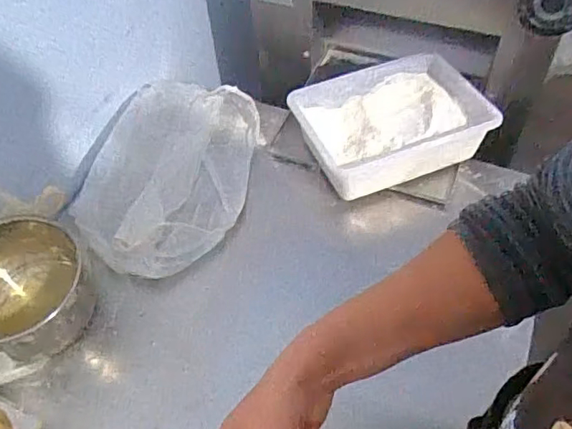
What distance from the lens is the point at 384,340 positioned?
0.446m

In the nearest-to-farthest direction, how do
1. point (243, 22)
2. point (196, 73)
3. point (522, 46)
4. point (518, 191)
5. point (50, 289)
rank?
point (518, 191)
point (50, 289)
point (522, 46)
point (243, 22)
point (196, 73)

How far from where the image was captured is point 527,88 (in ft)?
3.543

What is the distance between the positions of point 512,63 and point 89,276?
33.41 inches

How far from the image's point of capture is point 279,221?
940 millimetres

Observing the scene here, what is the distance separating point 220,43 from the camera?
45.58 inches

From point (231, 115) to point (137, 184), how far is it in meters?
0.248

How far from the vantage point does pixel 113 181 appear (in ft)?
2.960

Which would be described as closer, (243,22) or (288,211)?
(288,211)

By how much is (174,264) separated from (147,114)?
298mm

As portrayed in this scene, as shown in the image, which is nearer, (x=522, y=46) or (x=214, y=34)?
(x=522, y=46)

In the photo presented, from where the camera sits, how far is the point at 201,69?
1196 millimetres

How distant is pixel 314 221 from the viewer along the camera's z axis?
95.2cm

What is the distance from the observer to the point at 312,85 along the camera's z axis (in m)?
0.996

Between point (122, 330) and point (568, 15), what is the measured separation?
0.827 m

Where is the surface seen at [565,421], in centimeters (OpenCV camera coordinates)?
(16.4, 12.1, 31.4)

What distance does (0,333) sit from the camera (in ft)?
2.795

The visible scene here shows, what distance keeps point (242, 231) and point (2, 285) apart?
38.6cm

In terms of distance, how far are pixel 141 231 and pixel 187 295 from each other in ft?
0.426

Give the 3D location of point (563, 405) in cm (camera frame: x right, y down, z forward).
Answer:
(16.8, 11.5, 32.4)

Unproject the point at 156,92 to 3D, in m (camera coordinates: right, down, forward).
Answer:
(-0.244, -0.231, 1.012)

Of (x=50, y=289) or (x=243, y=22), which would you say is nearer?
(x=50, y=289)

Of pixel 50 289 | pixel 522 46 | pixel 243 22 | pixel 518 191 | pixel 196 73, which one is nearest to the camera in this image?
pixel 518 191
